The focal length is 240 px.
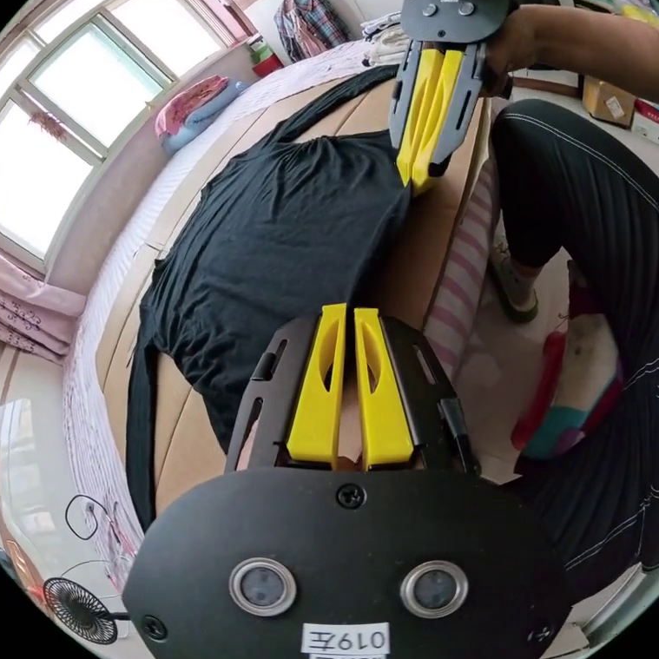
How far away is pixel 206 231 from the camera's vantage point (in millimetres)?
605

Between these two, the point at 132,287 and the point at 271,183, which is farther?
the point at 132,287

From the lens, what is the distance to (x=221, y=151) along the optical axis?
885 mm

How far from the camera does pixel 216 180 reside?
2.388 feet

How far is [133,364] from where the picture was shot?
603 millimetres

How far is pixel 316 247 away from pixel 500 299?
3.057 feet

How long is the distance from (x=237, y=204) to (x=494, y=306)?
106.6cm

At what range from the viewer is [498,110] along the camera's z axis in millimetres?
276

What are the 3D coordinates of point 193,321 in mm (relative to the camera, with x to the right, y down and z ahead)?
(-295, -12, 485)

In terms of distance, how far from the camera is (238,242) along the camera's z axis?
494 mm

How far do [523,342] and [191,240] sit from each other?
4.253 feet

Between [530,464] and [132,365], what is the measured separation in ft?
3.453

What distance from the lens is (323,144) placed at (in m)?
0.447

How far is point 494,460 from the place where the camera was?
2.518ft

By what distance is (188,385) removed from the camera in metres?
0.440

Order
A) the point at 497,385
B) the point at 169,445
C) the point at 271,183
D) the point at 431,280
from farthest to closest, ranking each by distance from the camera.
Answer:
the point at 497,385 → the point at 271,183 → the point at 169,445 → the point at 431,280

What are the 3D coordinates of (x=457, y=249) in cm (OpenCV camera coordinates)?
(19.0, -11.6, 32.0)

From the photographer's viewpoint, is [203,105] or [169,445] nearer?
[169,445]

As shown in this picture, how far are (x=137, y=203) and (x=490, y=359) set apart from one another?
10.318ft

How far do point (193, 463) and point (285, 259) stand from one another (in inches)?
15.92

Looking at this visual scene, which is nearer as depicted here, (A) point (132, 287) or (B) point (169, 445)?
(B) point (169, 445)

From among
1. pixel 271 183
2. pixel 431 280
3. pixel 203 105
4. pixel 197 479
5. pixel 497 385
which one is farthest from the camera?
pixel 203 105

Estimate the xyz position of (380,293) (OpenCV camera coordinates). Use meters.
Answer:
(0.066, -0.047, 0.308)
